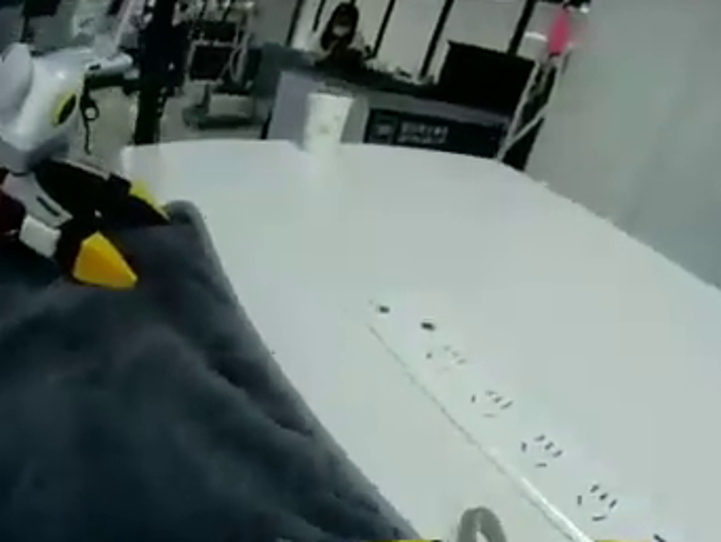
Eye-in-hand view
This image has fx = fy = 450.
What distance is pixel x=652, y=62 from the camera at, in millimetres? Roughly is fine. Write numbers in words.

One thousand nine hundred two millimetres

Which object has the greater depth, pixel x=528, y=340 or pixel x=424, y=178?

Pixel x=424, y=178

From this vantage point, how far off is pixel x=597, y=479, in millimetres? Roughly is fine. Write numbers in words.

One hundred ninety-five millimetres

